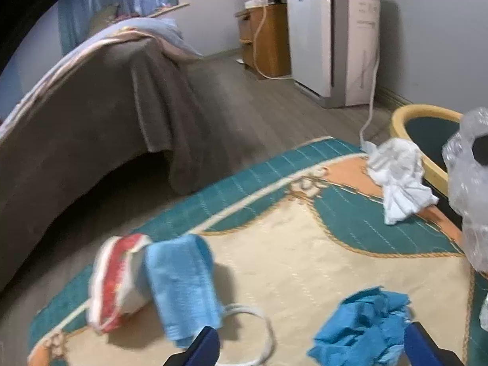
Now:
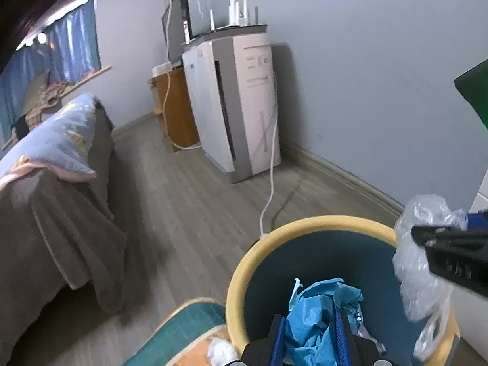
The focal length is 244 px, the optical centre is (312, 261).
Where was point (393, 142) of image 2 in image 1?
[486, 99]
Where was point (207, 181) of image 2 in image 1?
[298, 103]
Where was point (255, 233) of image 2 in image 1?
hidden
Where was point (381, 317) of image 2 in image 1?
hidden
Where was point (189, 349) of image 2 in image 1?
[341, 159]
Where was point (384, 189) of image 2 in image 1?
hidden
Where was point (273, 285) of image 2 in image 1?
hidden
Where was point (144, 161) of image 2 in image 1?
[224, 85]
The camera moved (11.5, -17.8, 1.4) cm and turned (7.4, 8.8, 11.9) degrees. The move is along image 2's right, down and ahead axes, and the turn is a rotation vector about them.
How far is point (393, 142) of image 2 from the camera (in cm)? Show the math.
In image 1: (486, 99)
Lens distortion: too large to triangulate
Depth ~ 56.5 cm
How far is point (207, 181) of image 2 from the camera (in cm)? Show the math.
In image 1: (298, 103)
Lens distortion: too large to triangulate
Depth ~ 91.5 cm
